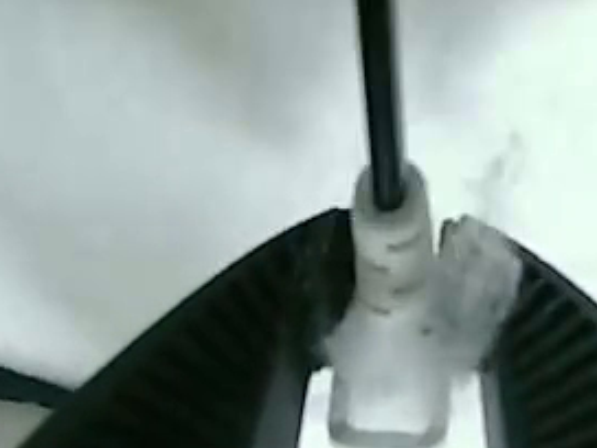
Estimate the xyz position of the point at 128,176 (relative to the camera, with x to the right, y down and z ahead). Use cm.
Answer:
(-2.9, -0.8, 17.5)

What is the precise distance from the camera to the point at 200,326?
0.372 ft

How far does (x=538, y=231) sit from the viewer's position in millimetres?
156

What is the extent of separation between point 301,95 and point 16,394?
0.450 ft

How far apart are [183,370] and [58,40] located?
6.5cm

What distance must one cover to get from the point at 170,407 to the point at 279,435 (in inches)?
0.52

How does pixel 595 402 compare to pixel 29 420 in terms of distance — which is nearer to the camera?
pixel 595 402

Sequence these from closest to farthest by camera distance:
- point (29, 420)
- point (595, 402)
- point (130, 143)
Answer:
point (595, 402), point (130, 143), point (29, 420)

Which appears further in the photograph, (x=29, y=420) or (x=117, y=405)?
(x=29, y=420)

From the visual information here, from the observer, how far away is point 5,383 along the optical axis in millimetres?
250

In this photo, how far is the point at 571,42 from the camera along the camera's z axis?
123 millimetres

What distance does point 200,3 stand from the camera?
0.447 ft

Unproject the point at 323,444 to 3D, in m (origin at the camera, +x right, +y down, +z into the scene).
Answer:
(0.006, 0.050, 0.236)

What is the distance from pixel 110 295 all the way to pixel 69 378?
0.144ft

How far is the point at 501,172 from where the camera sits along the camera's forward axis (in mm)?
147

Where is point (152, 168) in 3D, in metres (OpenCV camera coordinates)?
(-0.024, -0.010, 0.171)

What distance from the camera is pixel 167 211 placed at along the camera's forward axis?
180 millimetres

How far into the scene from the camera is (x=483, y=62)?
130mm

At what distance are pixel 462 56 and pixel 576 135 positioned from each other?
0.021m

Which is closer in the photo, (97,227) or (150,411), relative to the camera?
(150,411)

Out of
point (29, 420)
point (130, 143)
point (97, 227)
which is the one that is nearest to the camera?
point (130, 143)

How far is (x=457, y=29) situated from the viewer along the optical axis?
4.98 inches

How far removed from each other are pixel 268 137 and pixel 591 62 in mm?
54
